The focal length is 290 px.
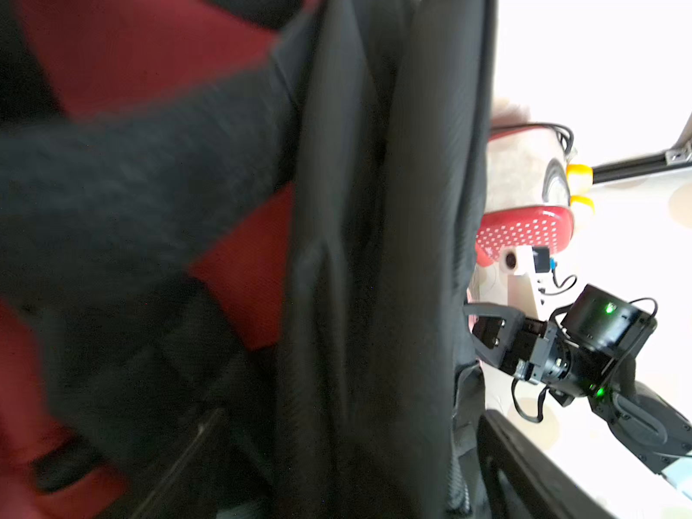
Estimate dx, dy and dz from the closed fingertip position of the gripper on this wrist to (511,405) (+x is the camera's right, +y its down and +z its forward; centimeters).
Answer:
(40.2, 28.4, 60.4)

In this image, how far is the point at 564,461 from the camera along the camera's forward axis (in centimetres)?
62.3

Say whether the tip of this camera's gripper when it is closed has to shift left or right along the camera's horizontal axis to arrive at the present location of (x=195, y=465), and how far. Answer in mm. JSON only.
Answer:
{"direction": "left", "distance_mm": 41}

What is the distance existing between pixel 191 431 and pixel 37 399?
0.040 meters

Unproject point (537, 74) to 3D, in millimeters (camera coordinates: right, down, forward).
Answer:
(320, -288, 475)

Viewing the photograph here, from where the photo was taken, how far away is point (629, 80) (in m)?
0.467

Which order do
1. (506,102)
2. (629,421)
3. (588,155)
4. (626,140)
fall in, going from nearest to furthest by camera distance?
(629,421) < (506,102) < (626,140) < (588,155)

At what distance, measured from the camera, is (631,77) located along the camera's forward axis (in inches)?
18.20

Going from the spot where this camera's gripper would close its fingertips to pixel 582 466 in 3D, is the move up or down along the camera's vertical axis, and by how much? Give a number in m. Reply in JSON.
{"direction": "down", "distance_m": 0.360}

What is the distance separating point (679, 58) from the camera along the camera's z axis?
1.391 feet

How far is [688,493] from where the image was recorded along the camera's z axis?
0.278 m

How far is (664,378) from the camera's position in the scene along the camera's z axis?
22.15 inches

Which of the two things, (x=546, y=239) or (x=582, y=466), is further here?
(x=582, y=466)

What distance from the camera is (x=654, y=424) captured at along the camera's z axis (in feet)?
0.961

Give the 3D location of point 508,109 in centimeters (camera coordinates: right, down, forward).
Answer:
(31.2, -27.0, 54.9)

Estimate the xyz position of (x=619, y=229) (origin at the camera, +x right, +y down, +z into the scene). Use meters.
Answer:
(0.628, -0.066, 0.650)

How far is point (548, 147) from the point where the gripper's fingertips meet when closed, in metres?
0.560

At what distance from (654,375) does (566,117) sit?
1.689ft

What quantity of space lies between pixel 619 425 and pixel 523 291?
0.528 feet

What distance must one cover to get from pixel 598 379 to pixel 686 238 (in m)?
0.509

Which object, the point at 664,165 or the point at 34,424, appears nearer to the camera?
the point at 34,424

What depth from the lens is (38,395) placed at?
0.078 meters

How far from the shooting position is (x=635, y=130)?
0.564 meters

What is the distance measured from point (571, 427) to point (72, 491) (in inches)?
33.16

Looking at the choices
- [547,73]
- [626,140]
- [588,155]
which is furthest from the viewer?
[588,155]

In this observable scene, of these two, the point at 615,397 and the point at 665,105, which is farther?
the point at 665,105

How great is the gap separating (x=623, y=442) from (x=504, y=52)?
510 mm
